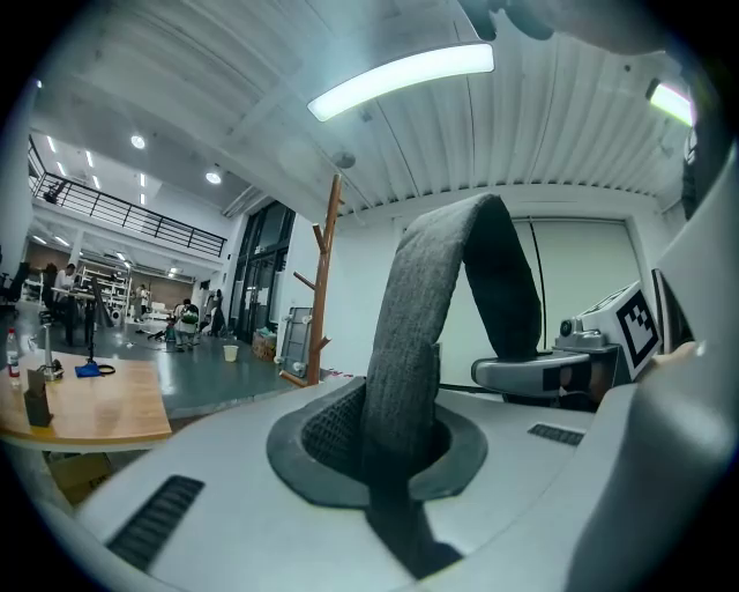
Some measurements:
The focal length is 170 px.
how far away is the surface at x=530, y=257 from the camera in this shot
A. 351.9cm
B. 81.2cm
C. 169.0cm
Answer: C
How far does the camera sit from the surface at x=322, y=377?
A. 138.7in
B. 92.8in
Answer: B
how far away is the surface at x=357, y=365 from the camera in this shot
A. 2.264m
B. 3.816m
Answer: A
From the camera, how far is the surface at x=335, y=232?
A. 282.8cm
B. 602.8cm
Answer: A
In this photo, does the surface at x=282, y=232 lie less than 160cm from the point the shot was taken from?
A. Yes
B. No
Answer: B
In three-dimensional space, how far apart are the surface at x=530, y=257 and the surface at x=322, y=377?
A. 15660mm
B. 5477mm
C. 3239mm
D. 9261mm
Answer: C
